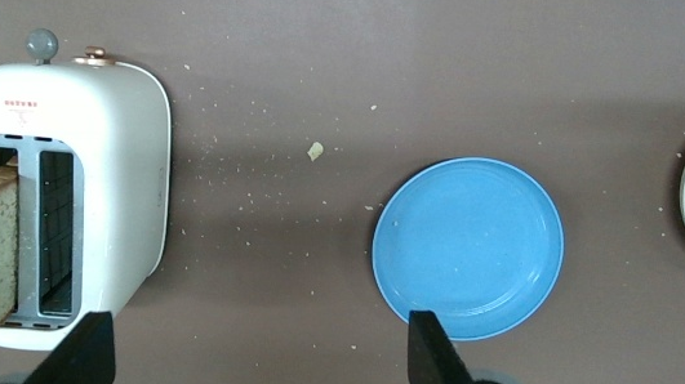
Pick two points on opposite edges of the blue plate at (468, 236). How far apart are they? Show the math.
Actual span: about 19.4 cm
Edges: (383, 213), (555, 281)
Span in the image = sqrt((555 - 383)^2 + (281 - 213)^2) = 185 px
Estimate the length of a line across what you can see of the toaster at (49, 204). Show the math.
Actual span: about 21.9 cm
Edges: (40, 349), (58, 63)
Span in the image = sqrt((58 - 40)^2 + (349 - 63)^2) = 287 px
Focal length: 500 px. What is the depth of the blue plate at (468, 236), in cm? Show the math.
Depth = focal length * actual span / span in the image = 500 * 19.4 / 185 = 52.4 cm
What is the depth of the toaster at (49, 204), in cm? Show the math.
Depth = focal length * actual span / span in the image = 500 * 21.9 / 287 = 38.2 cm
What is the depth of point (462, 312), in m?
0.539
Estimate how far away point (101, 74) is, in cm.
40.0
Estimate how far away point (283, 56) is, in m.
0.511
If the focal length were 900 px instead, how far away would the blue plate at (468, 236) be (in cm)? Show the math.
Depth = focal length * actual span / span in the image = 900 * 19.4 / 185 = 94.4 cm
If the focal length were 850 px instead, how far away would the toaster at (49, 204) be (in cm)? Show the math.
Depth = focal length * actual span / span in the image = 850 * 21.9 / 287 = 64.9 cm
